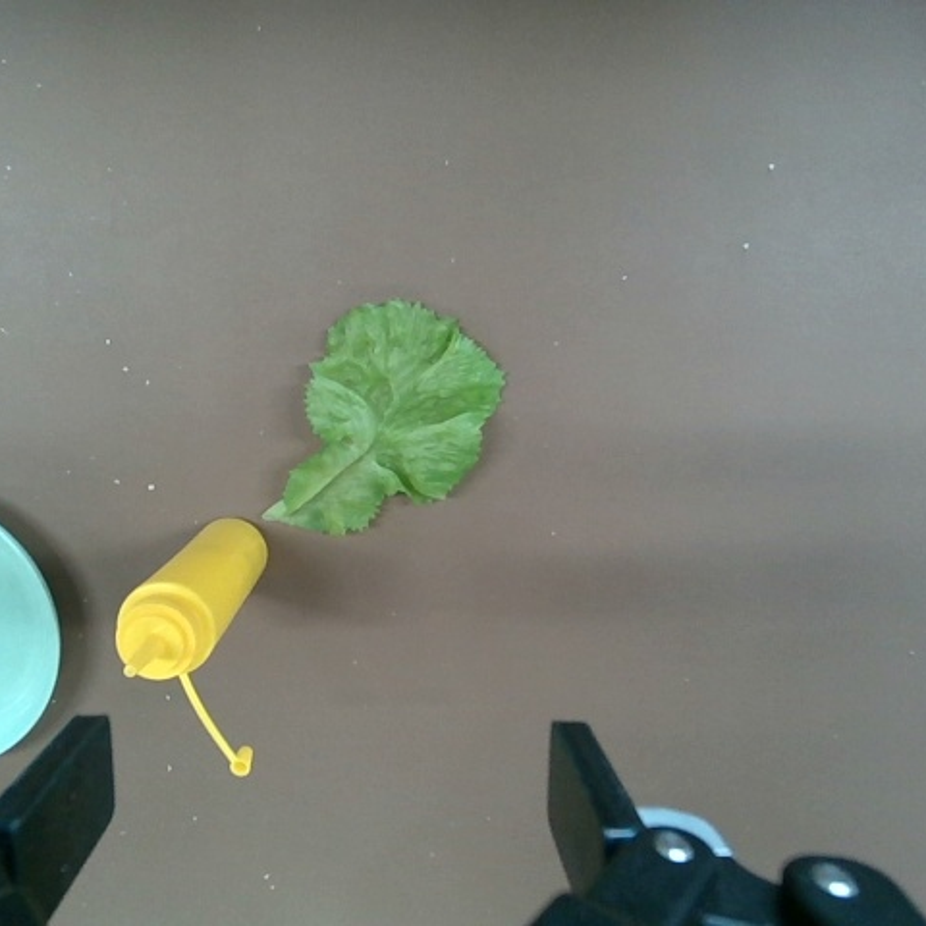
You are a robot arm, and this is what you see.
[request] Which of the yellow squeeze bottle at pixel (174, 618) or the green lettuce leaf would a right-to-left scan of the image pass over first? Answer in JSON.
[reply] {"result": "the green lettuce leaf"}
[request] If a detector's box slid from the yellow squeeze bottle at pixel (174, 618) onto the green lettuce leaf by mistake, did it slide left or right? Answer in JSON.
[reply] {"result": "right"}
